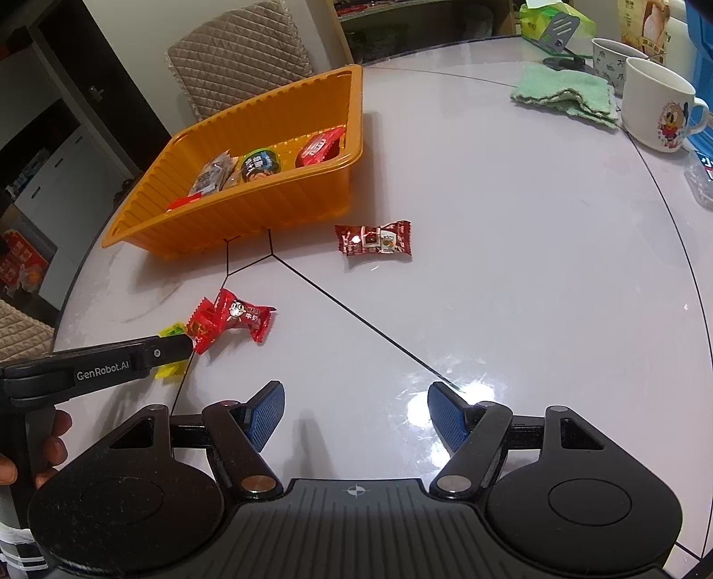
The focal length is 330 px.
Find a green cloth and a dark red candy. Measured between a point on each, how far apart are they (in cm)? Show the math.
Green cloth: pixel (563, 93), depth ≈ 25.0 cm
Dark red candy: pixel (373, 238), depth ≈ 22.7 cm
Difference in the image plane ≈ 27.9 cm
Depth difference = 25.0 − 22.7 = 2.3 cm
Distance = √(difference in the image plane² + depth difference²) = √(27.9² + 2.3²) = 28.0 cm
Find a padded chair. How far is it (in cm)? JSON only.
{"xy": [240, 62], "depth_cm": 82.6}
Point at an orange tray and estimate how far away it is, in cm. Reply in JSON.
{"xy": [249, 214], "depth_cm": 26.0}
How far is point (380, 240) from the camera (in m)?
0.227
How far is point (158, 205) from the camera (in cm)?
32.9
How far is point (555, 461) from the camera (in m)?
0.058
